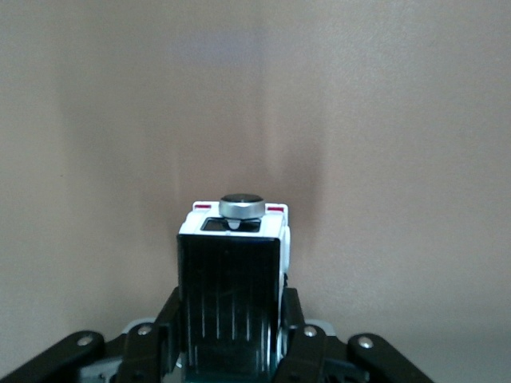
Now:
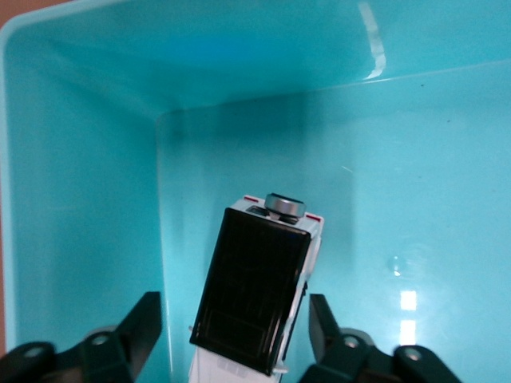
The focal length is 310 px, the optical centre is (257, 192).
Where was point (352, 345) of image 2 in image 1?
on the gripper
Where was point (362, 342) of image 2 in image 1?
on the gripper
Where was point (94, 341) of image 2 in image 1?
on the gripper
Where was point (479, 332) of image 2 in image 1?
out of view
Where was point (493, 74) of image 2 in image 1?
out of view
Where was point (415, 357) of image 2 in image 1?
on the gripper
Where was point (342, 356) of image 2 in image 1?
on the gripper
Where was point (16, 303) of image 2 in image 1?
out of view
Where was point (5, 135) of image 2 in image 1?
out of view
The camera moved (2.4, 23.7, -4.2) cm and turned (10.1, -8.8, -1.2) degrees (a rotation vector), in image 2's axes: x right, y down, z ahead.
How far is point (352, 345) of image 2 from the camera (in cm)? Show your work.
In image 1: it moves with the camera, so can't triangulate
Estimated depth ≈ 10.7 cm
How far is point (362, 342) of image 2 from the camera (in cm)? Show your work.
In image 1: it moves with the camera, so can't triangulate
Estimated depth ≈ 10.8 cm
